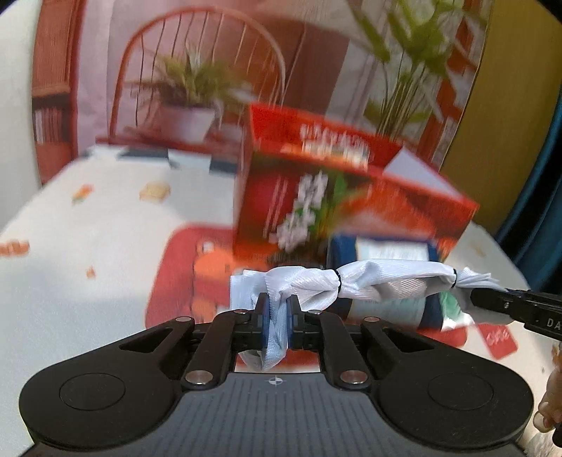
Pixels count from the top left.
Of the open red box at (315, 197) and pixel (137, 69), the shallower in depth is the open red box at (315, 197).
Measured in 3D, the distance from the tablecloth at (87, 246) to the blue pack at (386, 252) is 31.0cm.
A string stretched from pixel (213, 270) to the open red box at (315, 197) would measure 12.2cm.
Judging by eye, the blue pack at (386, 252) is 23.2cm from the camera.
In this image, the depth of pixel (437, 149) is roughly 59.2cm.
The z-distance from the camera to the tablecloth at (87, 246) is 22.7cm.
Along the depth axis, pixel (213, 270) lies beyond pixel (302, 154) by 4.4cm.
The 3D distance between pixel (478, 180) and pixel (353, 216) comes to 62.6cm.
